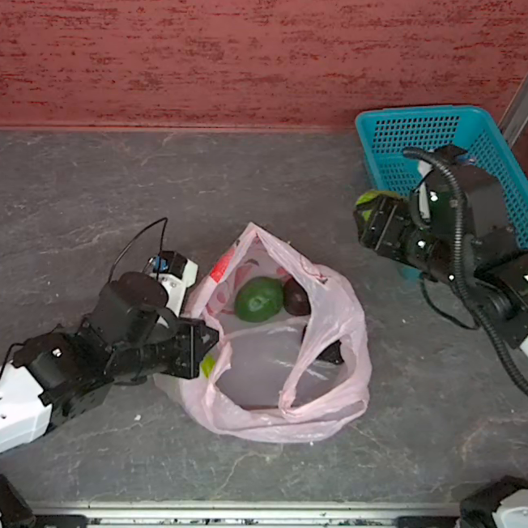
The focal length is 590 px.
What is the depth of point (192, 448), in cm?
83.6
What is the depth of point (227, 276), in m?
0.766
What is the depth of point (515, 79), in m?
1.180
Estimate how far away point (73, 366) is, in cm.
57.6
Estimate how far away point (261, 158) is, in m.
1.208
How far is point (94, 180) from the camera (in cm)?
116.4
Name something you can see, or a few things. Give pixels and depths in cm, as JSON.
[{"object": "dark green avocado", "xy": [258, 299], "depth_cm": 92.7}]
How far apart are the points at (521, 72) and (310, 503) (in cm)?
89.9
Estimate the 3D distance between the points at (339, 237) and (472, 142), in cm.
33.9
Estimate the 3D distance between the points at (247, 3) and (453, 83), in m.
0.464
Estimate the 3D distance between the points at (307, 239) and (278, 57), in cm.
35.0
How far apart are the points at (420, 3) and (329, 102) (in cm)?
26.1
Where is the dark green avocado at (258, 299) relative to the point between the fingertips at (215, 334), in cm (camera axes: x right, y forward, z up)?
7.1, 14.3, 2.0
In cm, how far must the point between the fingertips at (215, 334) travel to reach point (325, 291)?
16.0
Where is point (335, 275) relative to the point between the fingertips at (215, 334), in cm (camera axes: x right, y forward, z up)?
16.3, 1.3, 7.7
